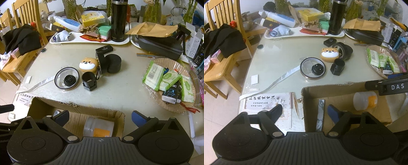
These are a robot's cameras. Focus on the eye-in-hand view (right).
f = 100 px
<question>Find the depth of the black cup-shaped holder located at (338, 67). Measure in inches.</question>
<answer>11.1 in.</answer>
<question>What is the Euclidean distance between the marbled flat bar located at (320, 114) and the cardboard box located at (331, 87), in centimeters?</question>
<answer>7.5 cm.</answer>
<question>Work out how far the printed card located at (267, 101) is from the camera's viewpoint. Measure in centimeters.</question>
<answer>26.7 cm.</answer>
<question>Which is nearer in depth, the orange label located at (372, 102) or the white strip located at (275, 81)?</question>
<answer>The orange label.</answer>
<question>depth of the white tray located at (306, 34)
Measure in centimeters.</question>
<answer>42.7 cm.</answer>
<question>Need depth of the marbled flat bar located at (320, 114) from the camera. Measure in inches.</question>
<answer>9.3 in.</answer>
